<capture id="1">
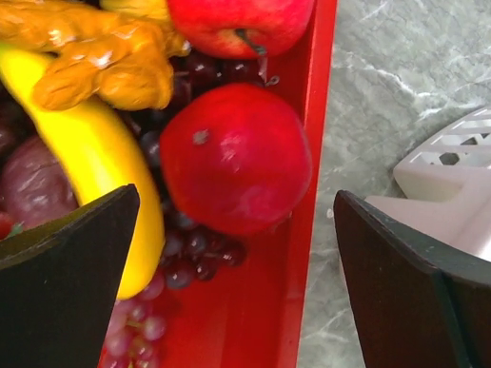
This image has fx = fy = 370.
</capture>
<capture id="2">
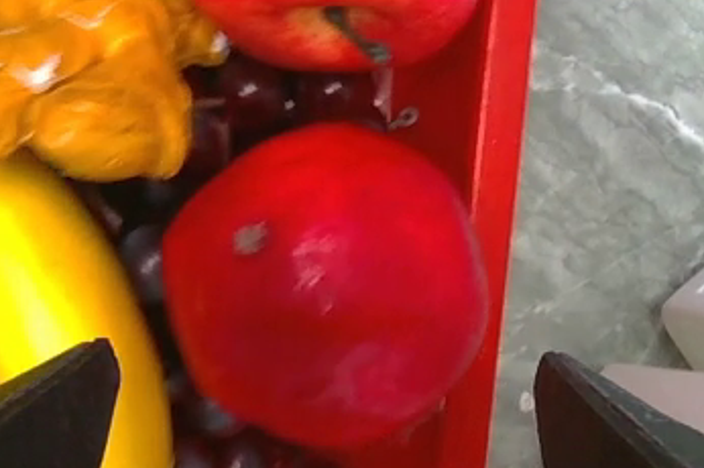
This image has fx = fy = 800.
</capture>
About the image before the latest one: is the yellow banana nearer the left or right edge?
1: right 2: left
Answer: 2
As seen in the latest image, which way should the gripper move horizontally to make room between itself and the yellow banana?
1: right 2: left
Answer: 1
